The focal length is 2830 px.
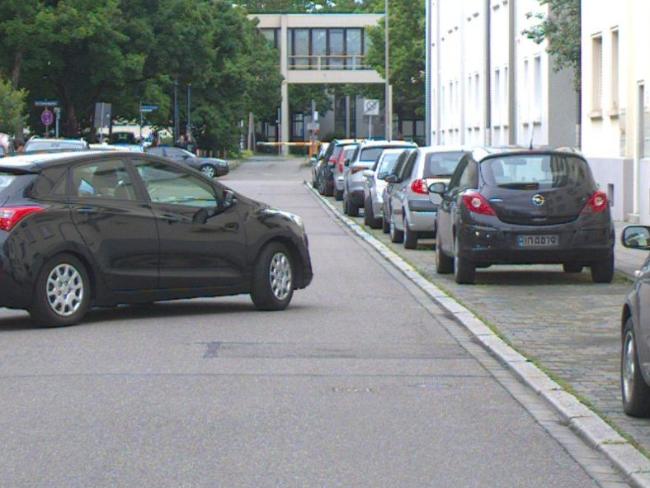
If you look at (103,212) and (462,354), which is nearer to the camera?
(462,354)

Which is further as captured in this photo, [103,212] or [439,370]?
[103,212]

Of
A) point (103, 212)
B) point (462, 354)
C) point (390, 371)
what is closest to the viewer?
point (390, 371)

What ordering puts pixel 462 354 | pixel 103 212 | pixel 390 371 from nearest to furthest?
pixel 390 371
pixel 462 354
pixel 103 212

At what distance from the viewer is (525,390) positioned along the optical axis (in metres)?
17.2

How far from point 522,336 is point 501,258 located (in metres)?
8.01

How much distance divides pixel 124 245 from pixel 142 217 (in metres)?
0.32

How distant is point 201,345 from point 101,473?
7.98 m

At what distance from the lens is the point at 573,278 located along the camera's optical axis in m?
31.1

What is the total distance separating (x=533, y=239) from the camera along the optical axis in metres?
29.3

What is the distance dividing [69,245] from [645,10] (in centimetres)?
2701

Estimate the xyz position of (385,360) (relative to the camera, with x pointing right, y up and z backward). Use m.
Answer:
(0.42, -0.80, -19.56)

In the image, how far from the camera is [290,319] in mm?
23650

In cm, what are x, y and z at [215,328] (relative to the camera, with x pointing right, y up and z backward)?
(-87, -67, -2258)

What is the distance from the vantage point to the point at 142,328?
22532 millimetres

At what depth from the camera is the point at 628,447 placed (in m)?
14.1

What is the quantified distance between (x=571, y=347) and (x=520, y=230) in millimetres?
8629

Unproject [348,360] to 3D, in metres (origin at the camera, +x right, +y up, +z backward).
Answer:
(0.16, -0.80, -19.58)

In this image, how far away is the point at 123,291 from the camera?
76.8 feet

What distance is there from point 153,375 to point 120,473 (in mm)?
5285

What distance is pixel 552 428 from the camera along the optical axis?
15123mm

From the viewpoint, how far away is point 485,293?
91.1 feet
